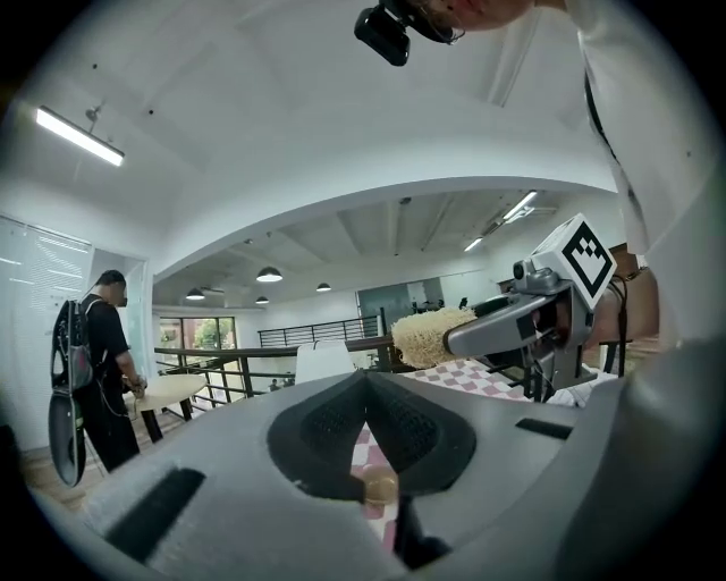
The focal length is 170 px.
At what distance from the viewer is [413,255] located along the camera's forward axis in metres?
6.760

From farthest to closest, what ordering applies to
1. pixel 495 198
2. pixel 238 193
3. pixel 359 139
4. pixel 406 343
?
pixel 495 198
pixel 238 193
pixel 359 139
pixel 406 343

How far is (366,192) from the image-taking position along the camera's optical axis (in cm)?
130.9

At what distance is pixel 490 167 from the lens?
1140mm

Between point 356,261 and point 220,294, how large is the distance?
509.5 centimetres

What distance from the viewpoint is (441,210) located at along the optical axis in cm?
417.3

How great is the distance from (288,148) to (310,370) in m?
2.185

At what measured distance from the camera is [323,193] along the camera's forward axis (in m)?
1.335

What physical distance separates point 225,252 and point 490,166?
6.115 m

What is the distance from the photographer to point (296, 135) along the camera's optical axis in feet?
4.955

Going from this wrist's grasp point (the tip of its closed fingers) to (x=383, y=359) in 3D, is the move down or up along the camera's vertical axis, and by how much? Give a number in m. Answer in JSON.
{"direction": "down", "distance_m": 0.465}

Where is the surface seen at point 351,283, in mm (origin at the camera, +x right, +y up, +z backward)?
(-452, 204, -6767)

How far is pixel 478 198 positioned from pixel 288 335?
8.430 m

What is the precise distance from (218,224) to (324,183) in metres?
1.321

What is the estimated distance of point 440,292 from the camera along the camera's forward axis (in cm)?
665.0

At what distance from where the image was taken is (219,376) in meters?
4.857

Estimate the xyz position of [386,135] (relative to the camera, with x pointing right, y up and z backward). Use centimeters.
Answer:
(23.0, 148.0, -132.6)

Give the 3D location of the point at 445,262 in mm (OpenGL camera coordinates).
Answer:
(3402, 1053, -6607)

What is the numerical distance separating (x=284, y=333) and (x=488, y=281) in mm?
9211

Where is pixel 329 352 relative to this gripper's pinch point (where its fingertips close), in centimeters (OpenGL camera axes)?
(-9.8, -12.3, -34.0)

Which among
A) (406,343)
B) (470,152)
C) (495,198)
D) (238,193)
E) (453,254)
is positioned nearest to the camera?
(406,343)

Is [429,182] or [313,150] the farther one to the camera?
[313,150]

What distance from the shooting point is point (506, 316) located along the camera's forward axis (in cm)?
11.2

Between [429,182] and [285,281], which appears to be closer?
[429,182]

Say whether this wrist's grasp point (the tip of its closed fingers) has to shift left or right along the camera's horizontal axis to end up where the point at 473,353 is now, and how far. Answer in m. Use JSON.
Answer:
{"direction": "right", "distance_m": 0.085}

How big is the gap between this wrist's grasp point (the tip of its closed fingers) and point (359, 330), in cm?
705.1

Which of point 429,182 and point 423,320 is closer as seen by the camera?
point 423,320
